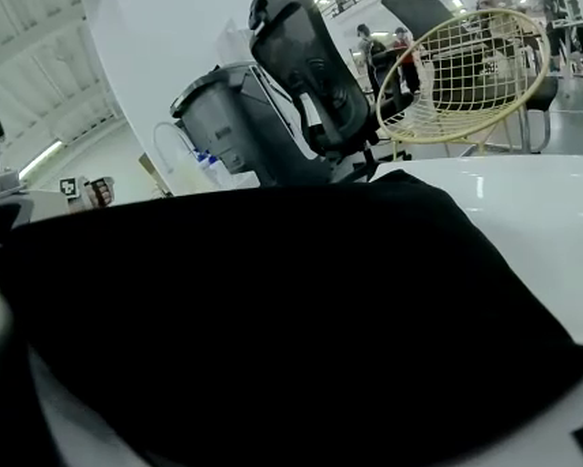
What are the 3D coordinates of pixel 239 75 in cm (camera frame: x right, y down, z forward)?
(-33.7, -88.5, 98.3)

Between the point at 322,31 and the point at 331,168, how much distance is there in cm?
111.9

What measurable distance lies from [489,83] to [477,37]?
6.55 inches

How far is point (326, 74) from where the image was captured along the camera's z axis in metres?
0.71

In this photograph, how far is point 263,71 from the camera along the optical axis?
1.11 metres

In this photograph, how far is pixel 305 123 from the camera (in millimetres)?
947

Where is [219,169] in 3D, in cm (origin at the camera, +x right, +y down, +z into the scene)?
(-26.3, -22.4, 71.7)

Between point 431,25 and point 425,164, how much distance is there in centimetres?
85.4

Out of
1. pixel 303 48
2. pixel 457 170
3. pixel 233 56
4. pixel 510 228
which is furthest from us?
pixel 233 56

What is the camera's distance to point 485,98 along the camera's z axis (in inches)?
14.95

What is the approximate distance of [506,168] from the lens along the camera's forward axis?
15.0 centimetres

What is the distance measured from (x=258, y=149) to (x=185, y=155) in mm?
406

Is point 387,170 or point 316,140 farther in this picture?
point 316,140

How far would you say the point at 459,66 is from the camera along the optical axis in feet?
1.32

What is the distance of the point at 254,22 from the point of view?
61.3cm

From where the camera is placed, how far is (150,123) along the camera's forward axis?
1.23m

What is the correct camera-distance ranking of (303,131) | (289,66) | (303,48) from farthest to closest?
(303,131) → (289,66) → (303,48)

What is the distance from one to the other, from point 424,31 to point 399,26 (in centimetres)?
524.2

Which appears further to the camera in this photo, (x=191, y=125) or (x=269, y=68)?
(x=191, y=125)

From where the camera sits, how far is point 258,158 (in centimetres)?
118.0

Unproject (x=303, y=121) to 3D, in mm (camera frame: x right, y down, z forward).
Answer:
(45, -570, 961)

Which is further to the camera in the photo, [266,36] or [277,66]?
[277,66]

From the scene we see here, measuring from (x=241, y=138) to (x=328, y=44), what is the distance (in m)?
0.70
